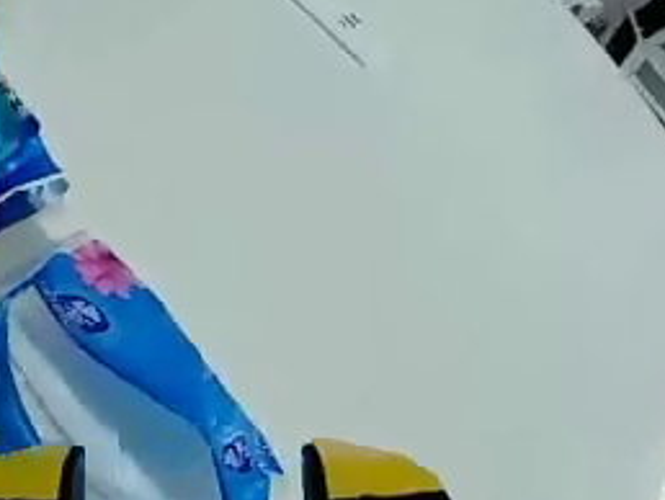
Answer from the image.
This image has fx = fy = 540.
(1) Pixel <11, 1> and pixel <444, 199>: distance? Answer in cm.
Solution: ~31.4 centimetres
(2) Tell me the distance from the camera to pixel <217, 179>. Answer in cm.
Solution: ~28.4 centimetres
(3) Tell me the depth offset from pixel <11, 1> to pixel <444, 199>. Answer in cm.
Solution: ~11.2 centimetres
